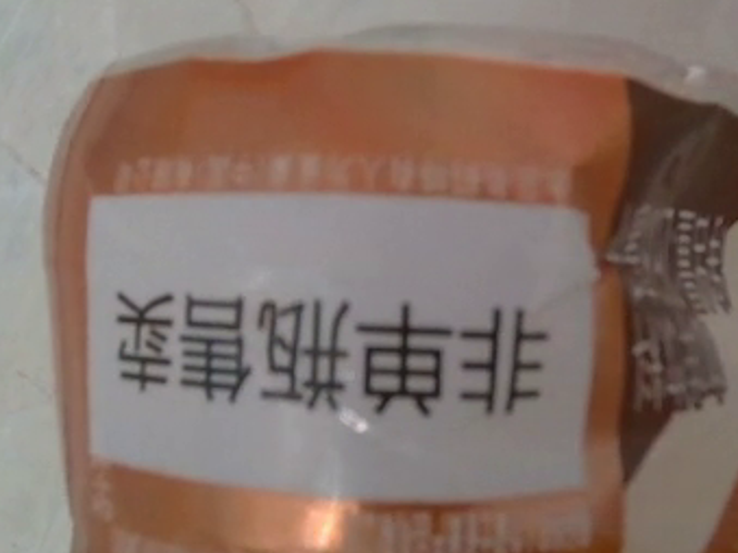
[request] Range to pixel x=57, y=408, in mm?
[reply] Approximately 140 millimeters.
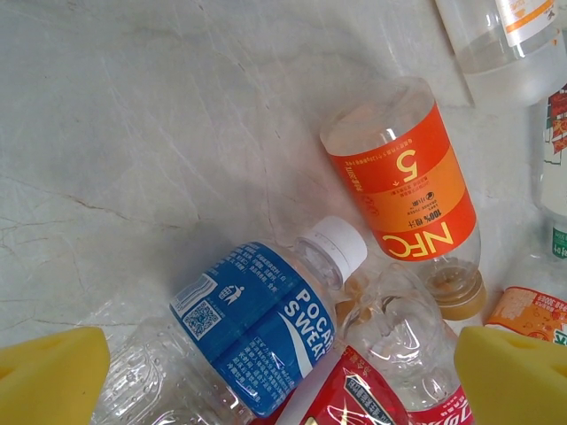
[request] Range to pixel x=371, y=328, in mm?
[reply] Approximately 182 millimeters.
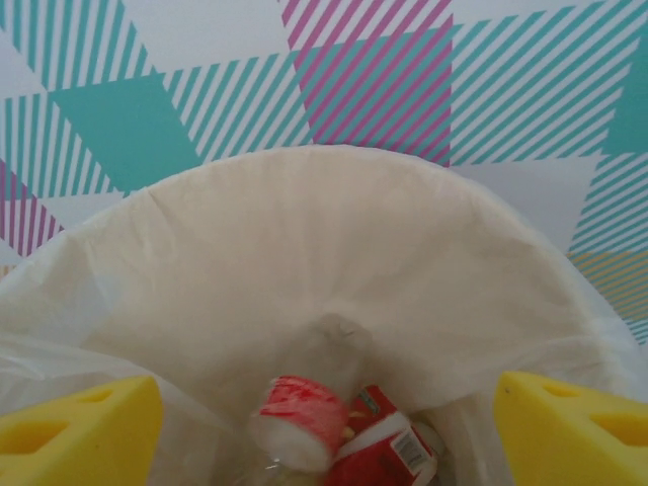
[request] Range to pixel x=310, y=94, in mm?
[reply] Approximately 240 millimeters.
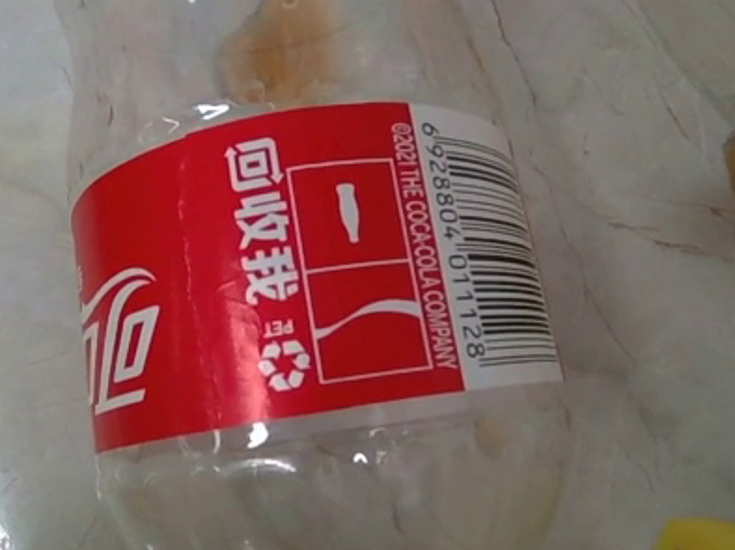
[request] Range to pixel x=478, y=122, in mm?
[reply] Approximately 86 millimeters.
